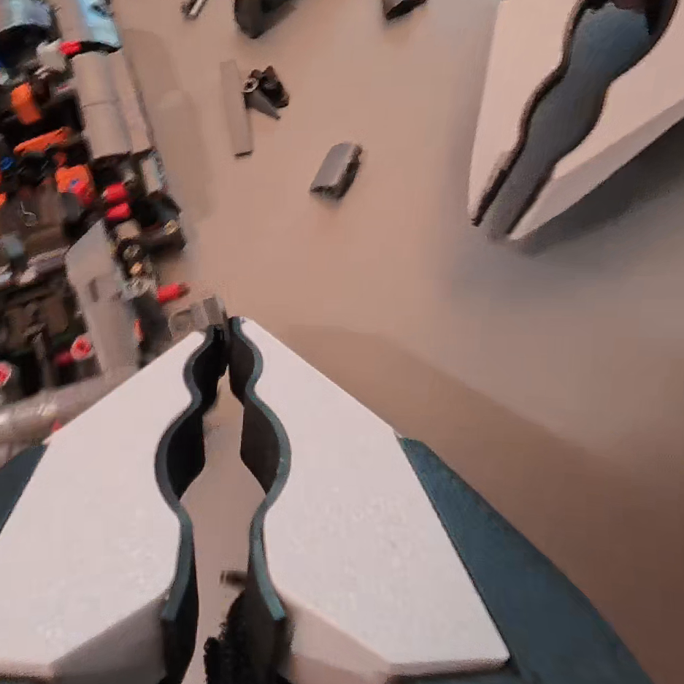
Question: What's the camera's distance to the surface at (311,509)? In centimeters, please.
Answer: I'd estimate 8.1 cm.

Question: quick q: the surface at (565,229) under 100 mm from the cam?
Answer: no

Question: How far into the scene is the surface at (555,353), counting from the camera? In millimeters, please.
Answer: 236 mm or so.

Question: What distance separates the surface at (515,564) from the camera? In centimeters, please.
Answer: About 7.8 cm.

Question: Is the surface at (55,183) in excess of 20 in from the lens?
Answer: no

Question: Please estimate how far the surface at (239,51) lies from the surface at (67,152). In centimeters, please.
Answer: I'd say 11.3 cm.

